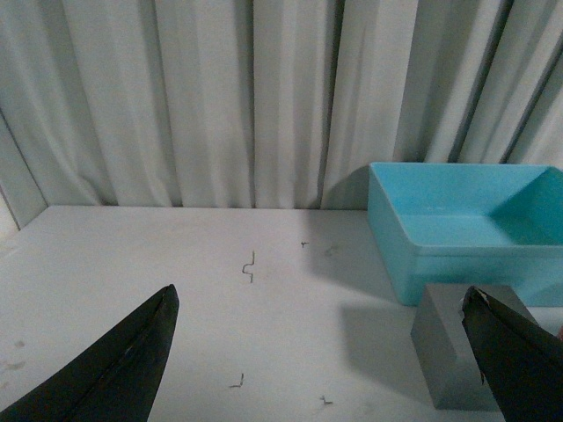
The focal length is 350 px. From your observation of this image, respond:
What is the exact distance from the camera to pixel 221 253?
0.54 meters

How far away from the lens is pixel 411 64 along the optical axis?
1.676 ft

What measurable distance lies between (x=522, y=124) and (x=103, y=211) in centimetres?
73.3

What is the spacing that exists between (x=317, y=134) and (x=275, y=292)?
0.26m

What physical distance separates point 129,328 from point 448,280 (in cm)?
41.1

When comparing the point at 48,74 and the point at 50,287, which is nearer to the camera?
the point at 50,287

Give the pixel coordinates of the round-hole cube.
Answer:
(449, 352)

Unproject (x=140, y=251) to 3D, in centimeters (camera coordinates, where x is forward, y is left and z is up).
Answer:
(54.0, 21.7, -5.4)

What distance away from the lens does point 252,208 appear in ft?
2.13

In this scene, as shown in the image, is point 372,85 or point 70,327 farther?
point 372,85

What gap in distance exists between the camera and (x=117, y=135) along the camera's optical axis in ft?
1.84

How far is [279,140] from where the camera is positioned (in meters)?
0.56

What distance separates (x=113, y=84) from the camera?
1.692 ft

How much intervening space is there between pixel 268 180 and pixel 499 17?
40.5 cm

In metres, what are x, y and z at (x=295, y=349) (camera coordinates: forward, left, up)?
(0.393, -0.016, -0.149)

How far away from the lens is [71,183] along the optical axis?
0.62m

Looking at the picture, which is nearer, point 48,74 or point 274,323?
point 274,323

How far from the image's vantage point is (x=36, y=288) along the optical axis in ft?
1.55
